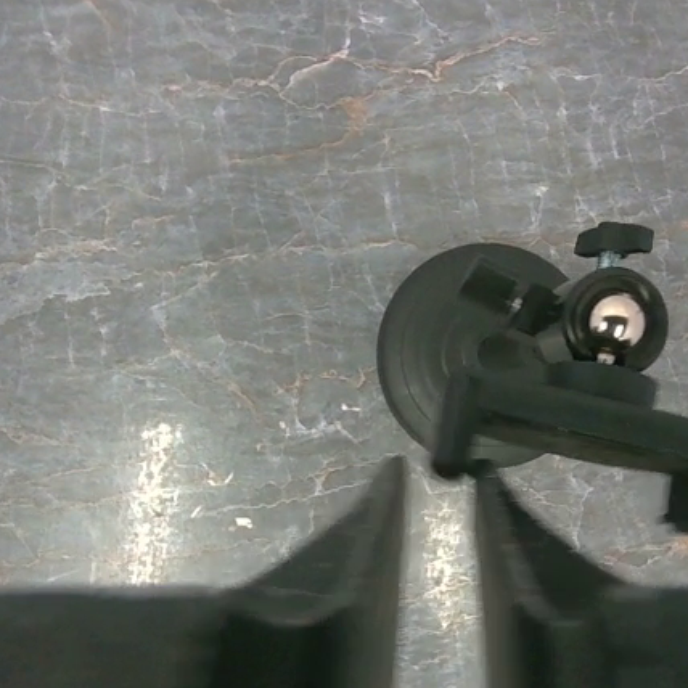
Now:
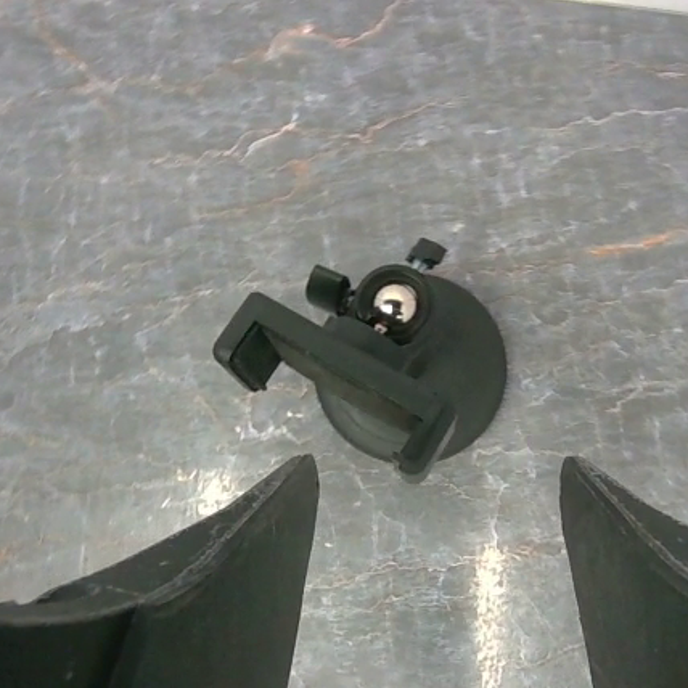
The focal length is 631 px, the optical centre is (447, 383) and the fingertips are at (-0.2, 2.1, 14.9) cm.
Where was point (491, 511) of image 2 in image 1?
[573, 519]
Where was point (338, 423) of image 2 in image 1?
[406, 419]
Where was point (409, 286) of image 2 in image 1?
[630, 297]
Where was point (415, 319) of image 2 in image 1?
[643, 338]
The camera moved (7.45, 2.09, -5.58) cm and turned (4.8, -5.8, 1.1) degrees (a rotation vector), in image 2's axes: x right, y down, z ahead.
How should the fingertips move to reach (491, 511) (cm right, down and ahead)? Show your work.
Same point in image 1: (573, 519)
Lens distortion: small
With the camera's turn undone = (573, 519) rotated by (-4.8, 5.8, -1.1) degrees = (648, 577)
Shift in x = 648 - 491 = 157 px
Pixels from centre = 648 - 447 = 201 px
Depth = (focal length * move right - pixels from centre * move ahead) / shift = (631 * 7.45 - 201 * (-5.58)) / 157 = (4700.95 - (-1121.58)) / 157 = 5822.53 / 157 = 37.1 cm
Right of the camera = (x - centre x) * depth / focal length = (491 - 447) * 37.1 / 631 = 2.6 cm
Down from the camera = (y - centre y) * depth / focal length = (511 - 383) * 37.1 / 631 = 7.5 cm
From the fingertips = (right, down, depth) - fingertips = (2.6, 7.5, 37.1) - (-0.2, 2.1, 14.9) = (2.8, 5.4, 22.2) cm
Between the fingers? no
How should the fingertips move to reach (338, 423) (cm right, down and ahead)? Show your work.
Same point in image 1: (406, 419)
Lens distortion: small
With the camera's turn undone = (406, 419) rotated by (-4.8, 5.8, -1.1) degrees = (471, 473)
Shift in x = 471 - 338 = 133 px
Pixels from centre = 471 - 447 = 24 px
Depth = (focal length * move right - pixels from centre * move ahead) / shift = (631 * 7.45 - 24 * (-5.58)) / 133 = (4700.95 - (-133.92)) / 133 = 4834.87 / 133 = 36.4 cm
Right of the camera = (x - centre x) * depth / focal length = (338 - 447) * 36.4 / 631 = -6.3 cm
Down from the camera = (y - centre y) * depth / focal length = (423 - 383) * 36.4 / 631 = 2.3 cm
From the fingertips = (right, down, depth) - fingertips = (-6.3, 2.3, 36.4) - (-0.2, 2.1, 14.9) = (-6.1, 0.2, 21.5) cm
Between the fingers? no
